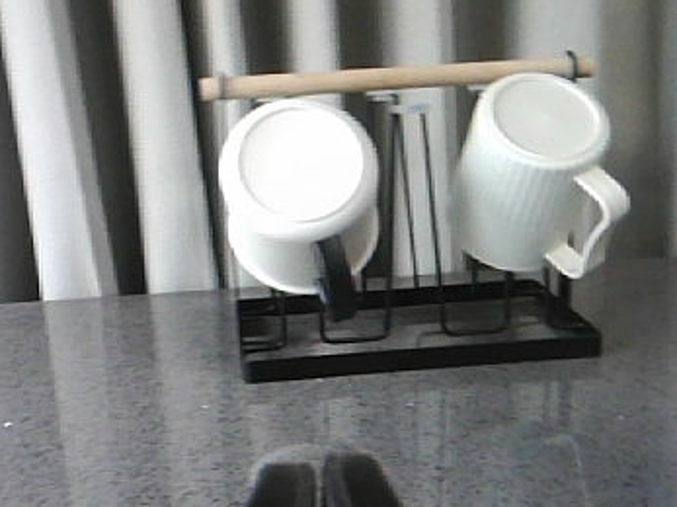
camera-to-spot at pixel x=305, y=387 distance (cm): 57.5
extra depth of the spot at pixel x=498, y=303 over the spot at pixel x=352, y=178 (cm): 17.8
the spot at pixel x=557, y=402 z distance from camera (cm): 53.7
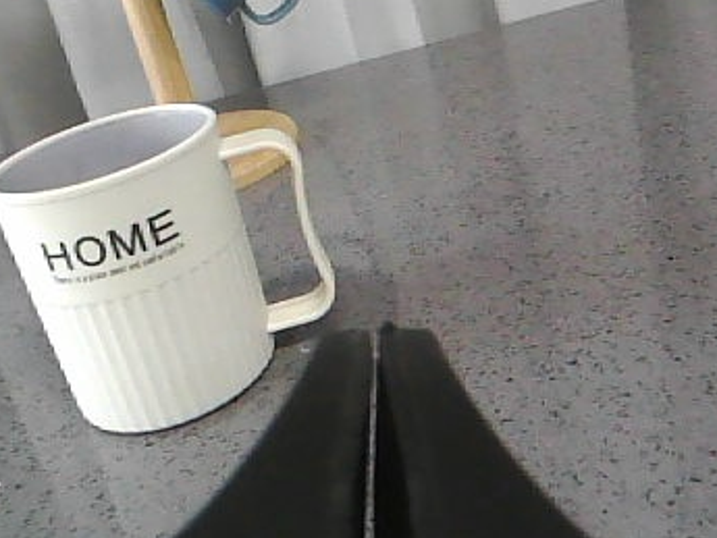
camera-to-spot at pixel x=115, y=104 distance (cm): 78.7
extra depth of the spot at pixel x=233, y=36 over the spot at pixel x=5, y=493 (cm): 40.5
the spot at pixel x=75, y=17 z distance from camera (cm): 74.8
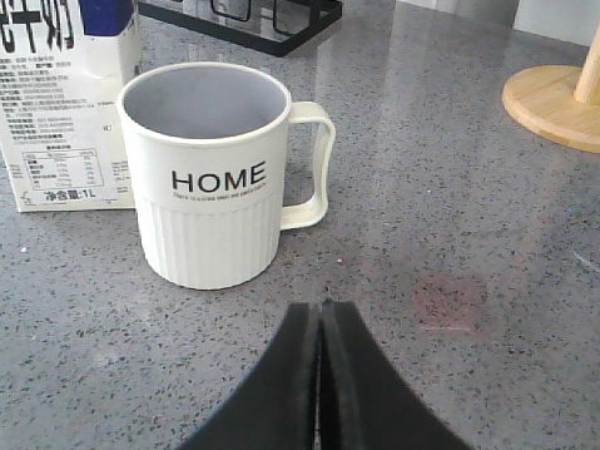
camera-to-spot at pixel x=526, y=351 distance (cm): 31.5
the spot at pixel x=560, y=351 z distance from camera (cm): 31.6
